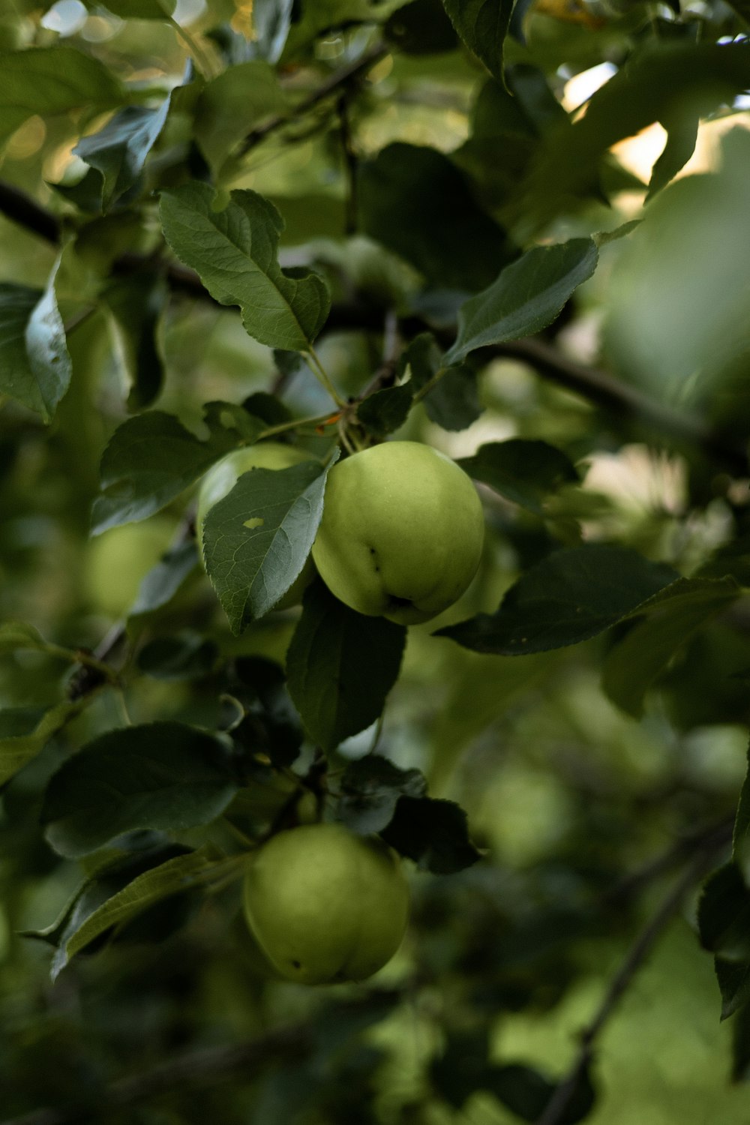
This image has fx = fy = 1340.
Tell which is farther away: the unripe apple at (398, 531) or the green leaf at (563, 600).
The green leaf.

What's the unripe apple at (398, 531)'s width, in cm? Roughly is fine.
Approx. 6 cm.

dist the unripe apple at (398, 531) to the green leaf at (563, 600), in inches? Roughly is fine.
Approx. 4 in.

